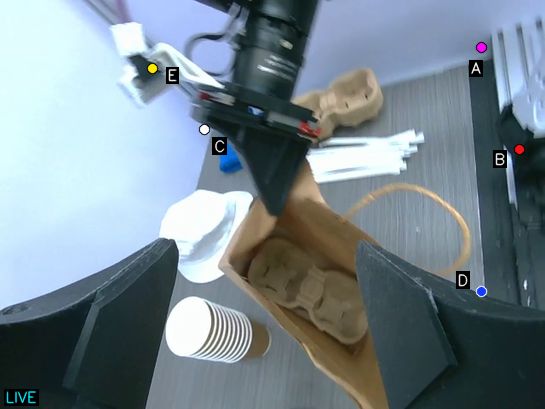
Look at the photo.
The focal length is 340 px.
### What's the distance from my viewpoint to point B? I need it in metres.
0.439 m

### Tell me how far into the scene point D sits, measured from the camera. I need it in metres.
0.506 m

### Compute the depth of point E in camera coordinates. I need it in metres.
0.233 m

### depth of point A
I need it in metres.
0.683 m

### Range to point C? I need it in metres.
1.021 m

